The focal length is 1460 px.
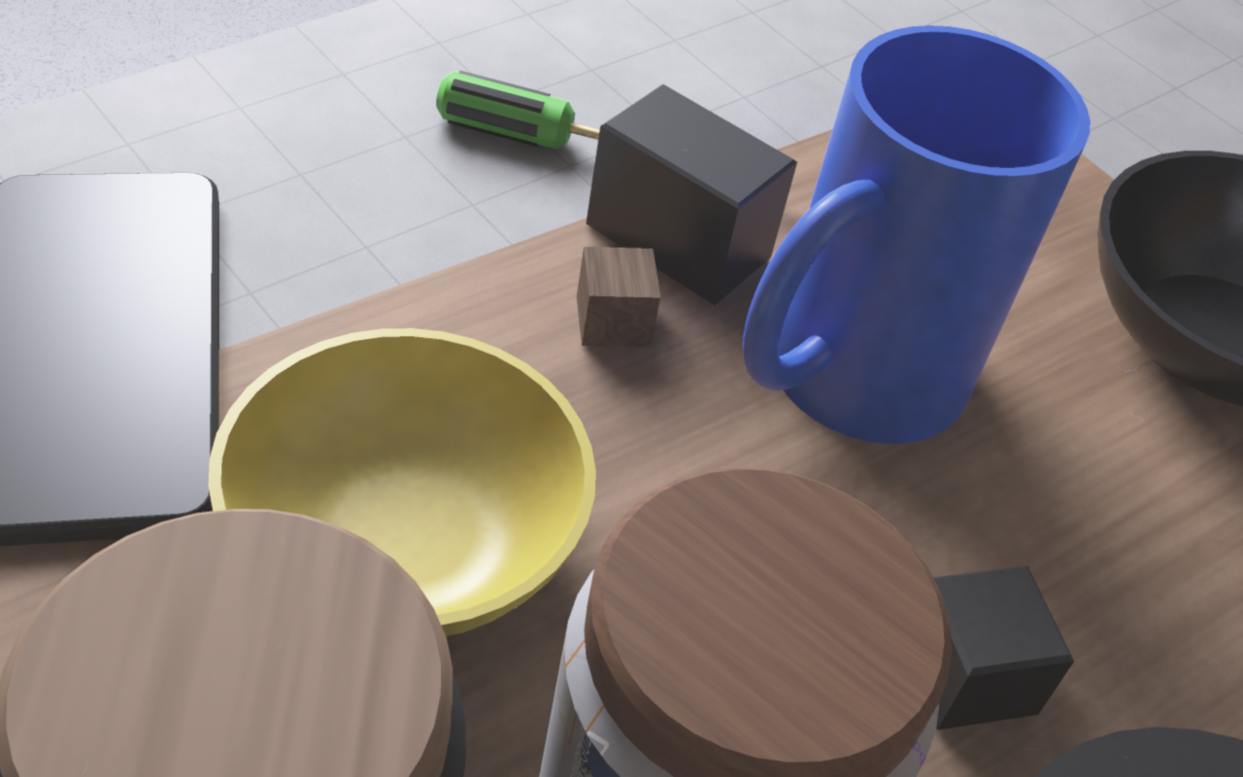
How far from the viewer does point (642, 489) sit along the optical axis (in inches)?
16.64

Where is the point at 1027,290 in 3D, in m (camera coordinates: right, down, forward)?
(0.140, -0.034, 0.503)

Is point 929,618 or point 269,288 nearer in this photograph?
point 929,618

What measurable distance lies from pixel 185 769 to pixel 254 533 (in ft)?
0.146

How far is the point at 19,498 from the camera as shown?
383 mm

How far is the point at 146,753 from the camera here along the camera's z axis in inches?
8.71

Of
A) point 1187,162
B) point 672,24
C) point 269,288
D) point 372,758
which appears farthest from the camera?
point 672,24

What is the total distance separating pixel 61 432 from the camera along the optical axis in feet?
1.309

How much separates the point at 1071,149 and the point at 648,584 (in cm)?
18.9

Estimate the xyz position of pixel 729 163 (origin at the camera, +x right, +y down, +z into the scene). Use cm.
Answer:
(3.4, -7.1, 45.9)

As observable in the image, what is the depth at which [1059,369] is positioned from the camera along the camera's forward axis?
0.479 meters

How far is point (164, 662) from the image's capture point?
232mm

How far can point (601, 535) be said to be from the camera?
0.409 m

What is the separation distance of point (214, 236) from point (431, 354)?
0.096 metres

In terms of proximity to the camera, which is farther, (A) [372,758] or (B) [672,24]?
(B) [672,24]

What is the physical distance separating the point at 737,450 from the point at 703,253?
0.226ft

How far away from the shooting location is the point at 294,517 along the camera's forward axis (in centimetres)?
25.4
